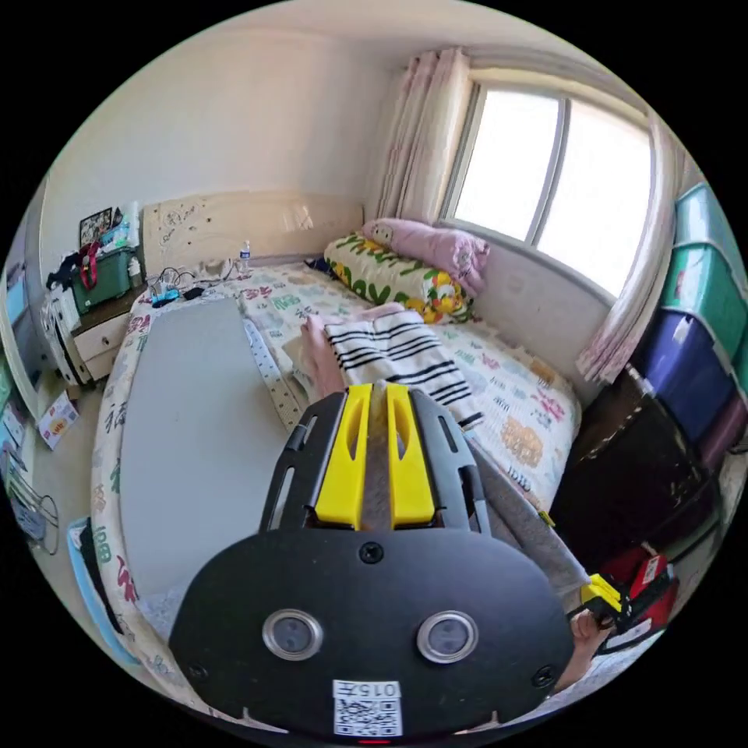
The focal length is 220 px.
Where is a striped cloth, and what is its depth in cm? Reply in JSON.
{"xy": [398, 349], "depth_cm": 50.3}
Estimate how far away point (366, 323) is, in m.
0.536
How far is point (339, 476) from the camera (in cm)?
7.2
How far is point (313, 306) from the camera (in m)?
1.037
